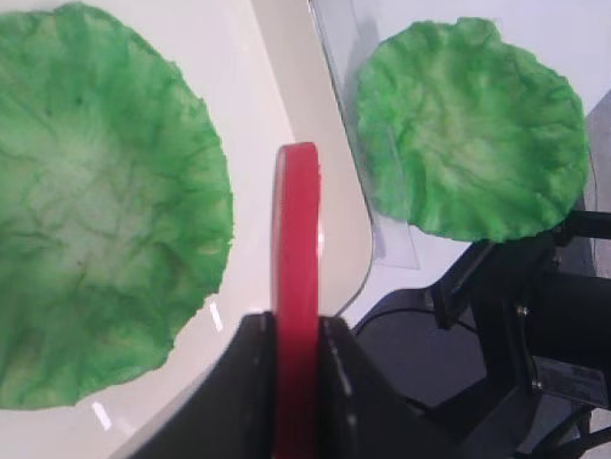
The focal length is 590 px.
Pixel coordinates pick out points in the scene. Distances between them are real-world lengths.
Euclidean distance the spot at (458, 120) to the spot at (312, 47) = 3.5 inches
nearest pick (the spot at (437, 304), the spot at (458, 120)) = the spot at (458, 120)
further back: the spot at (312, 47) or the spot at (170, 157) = the spot at (312, 47)
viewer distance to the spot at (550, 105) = 10.6 inches
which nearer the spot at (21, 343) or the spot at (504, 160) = the spot at (21, 343)
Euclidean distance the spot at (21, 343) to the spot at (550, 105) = 9.1 inches
